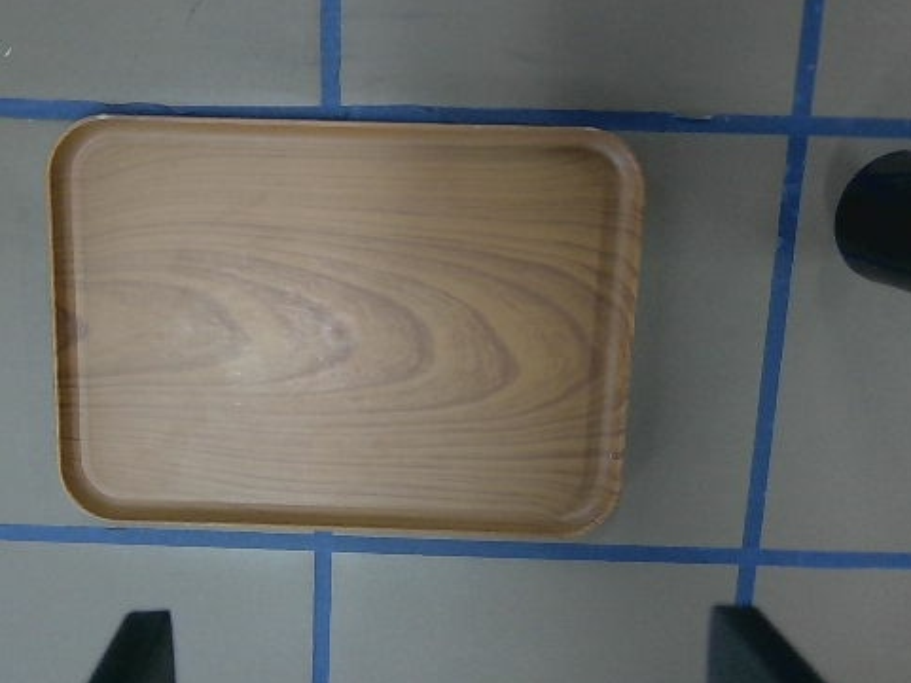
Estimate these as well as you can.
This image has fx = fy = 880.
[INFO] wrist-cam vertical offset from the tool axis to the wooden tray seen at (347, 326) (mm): up 18
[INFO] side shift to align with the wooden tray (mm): left 23
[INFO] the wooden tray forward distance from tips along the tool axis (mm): 319
